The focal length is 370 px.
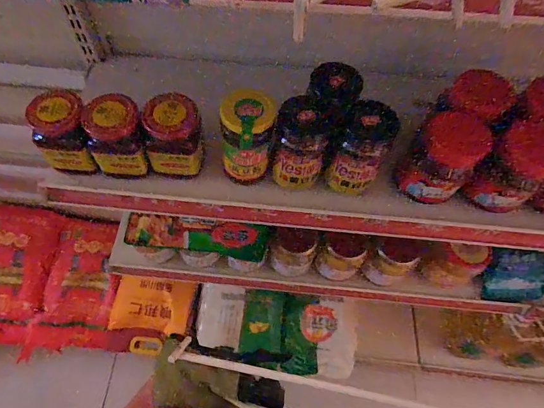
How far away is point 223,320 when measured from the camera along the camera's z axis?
1.112m

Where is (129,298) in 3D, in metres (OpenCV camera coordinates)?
(-0.466, 0.307, 1.155)

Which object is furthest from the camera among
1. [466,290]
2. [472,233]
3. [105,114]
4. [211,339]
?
[211,339]

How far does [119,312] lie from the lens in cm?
115.2

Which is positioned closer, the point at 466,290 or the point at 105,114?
the point at 105,114

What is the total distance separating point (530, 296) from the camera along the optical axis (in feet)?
2.757

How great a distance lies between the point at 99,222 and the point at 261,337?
65.9 centimetres

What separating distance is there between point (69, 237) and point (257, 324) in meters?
0.693

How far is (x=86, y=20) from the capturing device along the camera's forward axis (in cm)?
58.3

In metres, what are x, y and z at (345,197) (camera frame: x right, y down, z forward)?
(0.101, -0.008, 0.520)

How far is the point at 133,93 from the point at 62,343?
3.090ft

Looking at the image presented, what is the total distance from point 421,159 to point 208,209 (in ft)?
0.975

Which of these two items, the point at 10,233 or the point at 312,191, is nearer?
the point at 312,191

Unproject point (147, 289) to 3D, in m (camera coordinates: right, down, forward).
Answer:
(-0.406, 0.280, 1.162)

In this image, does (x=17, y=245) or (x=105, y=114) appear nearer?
(x=105, y=114)

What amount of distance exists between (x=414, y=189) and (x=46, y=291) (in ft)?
3.884

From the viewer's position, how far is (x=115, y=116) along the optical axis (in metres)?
0.441

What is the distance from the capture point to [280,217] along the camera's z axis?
532 mm

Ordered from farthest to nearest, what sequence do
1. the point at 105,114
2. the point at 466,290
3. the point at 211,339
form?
the point at 211,339 > the point at 466,290 > the point at 105,114

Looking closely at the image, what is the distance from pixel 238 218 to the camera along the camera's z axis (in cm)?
53.8

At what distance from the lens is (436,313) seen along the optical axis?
1.265 m

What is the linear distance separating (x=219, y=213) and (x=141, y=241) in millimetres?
226

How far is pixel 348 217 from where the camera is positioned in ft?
1.725
